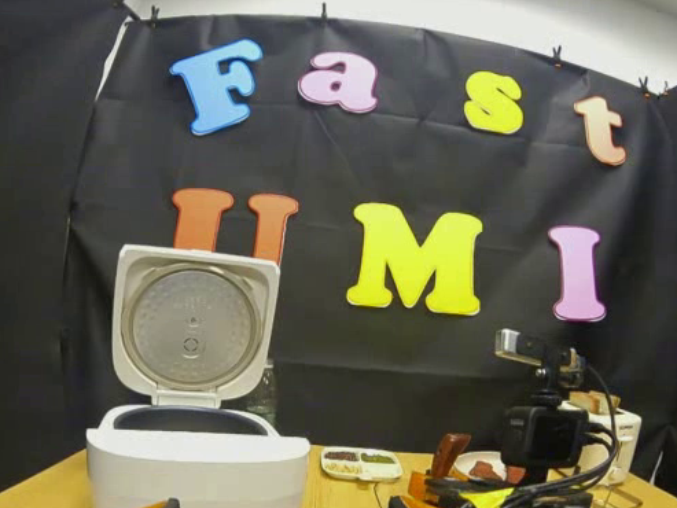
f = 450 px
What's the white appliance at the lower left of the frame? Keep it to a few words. A rice cooker
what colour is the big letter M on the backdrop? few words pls Yellow
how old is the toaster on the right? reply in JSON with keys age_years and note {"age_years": null, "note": "can't tell the toaster's age from a photo"}
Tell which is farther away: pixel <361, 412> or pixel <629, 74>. Ranking pixel <361, 412> and pixel <629, 74> by depth, the farther comes out as pixel <629, 74>.
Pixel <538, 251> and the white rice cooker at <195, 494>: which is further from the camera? For pixel <538, 251> versus the white rice cooker at <195, 494>, the deeper object is pixel <538, 251>.
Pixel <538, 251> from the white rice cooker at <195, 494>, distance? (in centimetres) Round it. Between pixel <538, 251> and the white rice cooker at <195, 494>, the distance is 104 cm.
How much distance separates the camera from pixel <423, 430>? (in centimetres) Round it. The depth of pixel <423, 430> is 98 cm.
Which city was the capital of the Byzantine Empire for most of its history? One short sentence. Constantinople was its capital for most of its history.
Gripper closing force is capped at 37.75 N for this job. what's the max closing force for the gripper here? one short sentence The gripper's closing force is capped at 37.75 N.
